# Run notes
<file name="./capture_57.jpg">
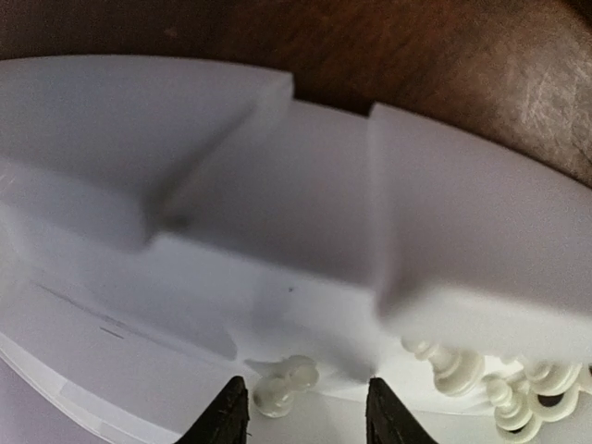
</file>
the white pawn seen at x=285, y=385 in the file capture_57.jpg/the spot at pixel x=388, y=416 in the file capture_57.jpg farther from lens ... the white pawn seen at x=285, y=385 in the file capture_57.jpg
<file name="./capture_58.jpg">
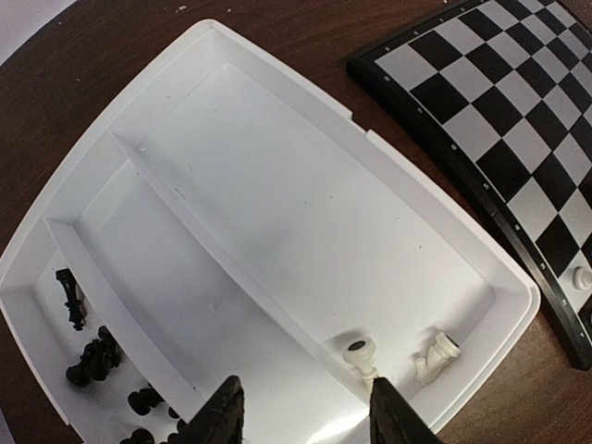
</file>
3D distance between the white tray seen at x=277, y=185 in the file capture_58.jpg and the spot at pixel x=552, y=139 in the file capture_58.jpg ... 20.2 cm
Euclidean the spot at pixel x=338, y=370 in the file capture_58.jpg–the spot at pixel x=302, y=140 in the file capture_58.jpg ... 14.3 cm
